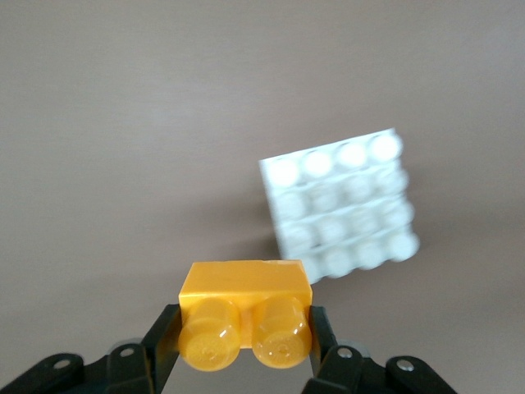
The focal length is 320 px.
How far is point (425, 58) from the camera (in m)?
0.301
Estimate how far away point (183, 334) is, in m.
0.134
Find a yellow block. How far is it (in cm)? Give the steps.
Position in the image: (243, 304)
Opposite edges: (182, 315), (307, 315)
Size in pixels = 307 - 182 = 125 px
True size ≈ 5.8 cm
Depth = focal length × true size / size in pixels = 320 × 5.8 / 125 = 14.8 cm
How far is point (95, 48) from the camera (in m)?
0.276
